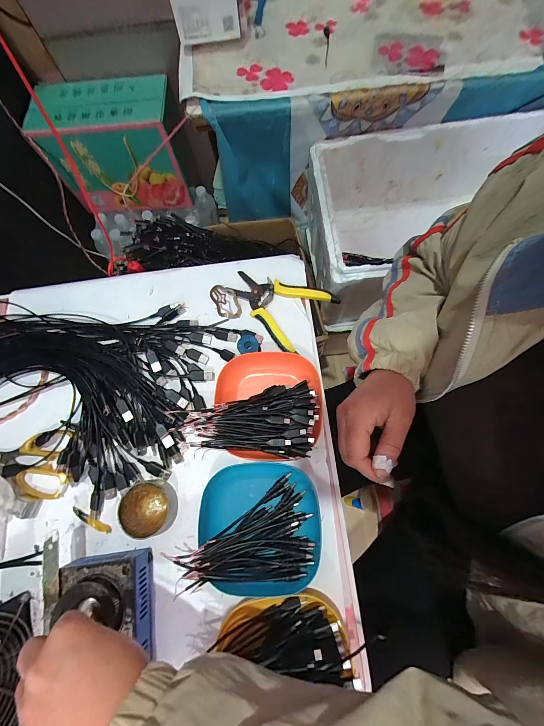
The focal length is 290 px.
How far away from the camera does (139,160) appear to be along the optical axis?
723 millimetres

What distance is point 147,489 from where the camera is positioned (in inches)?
14.57

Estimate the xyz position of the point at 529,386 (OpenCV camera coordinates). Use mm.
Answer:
(189, 17, 210)

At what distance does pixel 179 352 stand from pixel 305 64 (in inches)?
24.72

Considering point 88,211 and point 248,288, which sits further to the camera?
point 88,211

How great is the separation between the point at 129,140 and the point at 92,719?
0.911m

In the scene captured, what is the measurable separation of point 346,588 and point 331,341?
0.605m

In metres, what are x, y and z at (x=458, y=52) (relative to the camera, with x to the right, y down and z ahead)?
(0.365, -0.607, 0.561)

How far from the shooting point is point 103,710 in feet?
0.669

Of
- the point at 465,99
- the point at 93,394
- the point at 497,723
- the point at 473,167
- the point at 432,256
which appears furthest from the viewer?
the point at 473,167

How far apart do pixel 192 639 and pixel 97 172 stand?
96.6 cm

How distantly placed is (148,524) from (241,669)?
0.646 feet

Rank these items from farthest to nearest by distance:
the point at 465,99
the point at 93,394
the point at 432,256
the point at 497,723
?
the point at 465,99
the point at 93,394
the point at 432,256
the point at 497,723

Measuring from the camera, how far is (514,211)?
20.5 centimetres

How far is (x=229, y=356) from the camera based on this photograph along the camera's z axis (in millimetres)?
420

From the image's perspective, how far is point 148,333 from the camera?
43.4 centimetres

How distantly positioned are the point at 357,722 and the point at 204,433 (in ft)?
0.868

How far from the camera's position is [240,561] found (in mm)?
327

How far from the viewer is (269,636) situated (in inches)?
12.09

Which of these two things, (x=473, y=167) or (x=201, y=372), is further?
(x=473, y=167)

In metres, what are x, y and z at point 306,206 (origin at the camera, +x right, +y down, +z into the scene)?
(0.096, -0.432, 0.795)

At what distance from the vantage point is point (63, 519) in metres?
0.381

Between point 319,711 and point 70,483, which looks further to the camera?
point 70,483
